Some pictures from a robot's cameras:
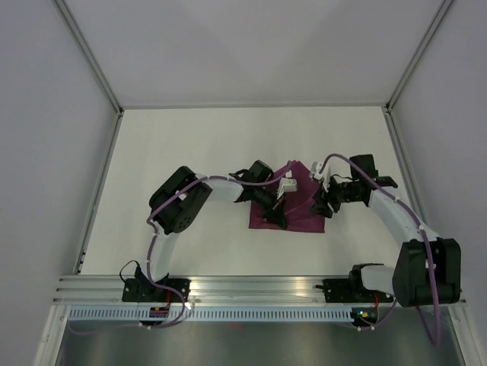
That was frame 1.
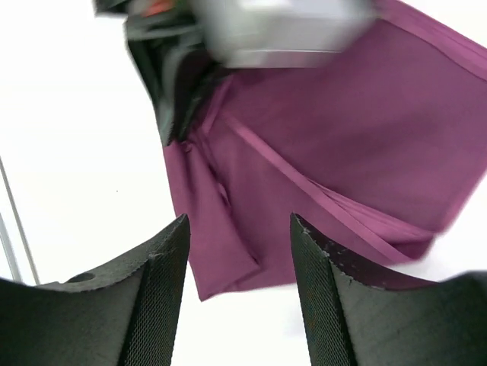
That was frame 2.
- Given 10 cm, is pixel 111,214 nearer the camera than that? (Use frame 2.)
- No.
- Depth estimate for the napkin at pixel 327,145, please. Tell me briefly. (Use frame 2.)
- About 23.5 cm.
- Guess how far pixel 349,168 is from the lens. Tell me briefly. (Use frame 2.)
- 23.3 cm or so.
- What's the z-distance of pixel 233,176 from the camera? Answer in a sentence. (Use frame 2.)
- It's roughly 24.1 cm from the lens.
